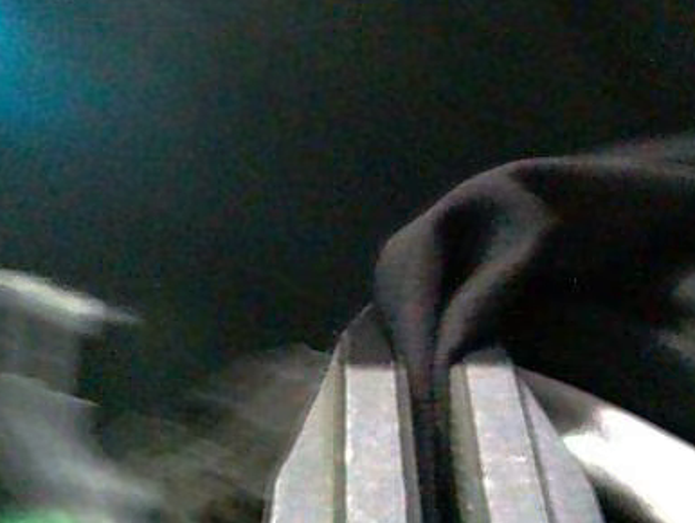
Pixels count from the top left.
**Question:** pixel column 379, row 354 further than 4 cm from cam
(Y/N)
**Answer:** Y

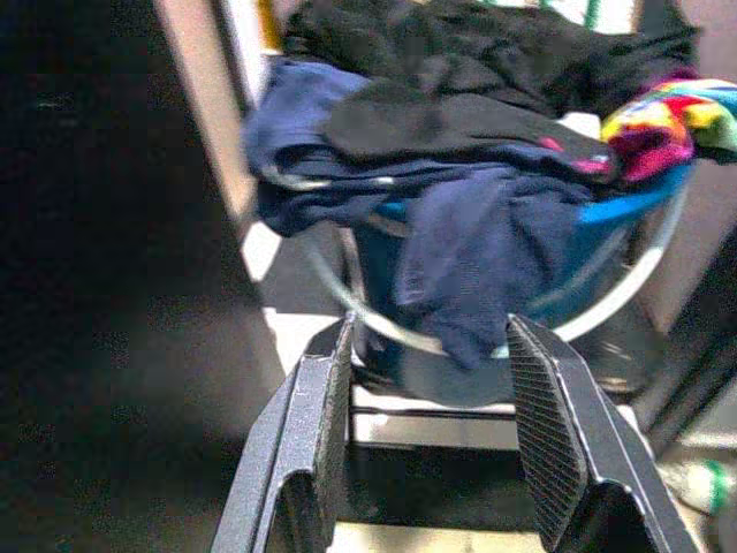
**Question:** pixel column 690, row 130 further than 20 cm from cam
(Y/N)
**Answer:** Y

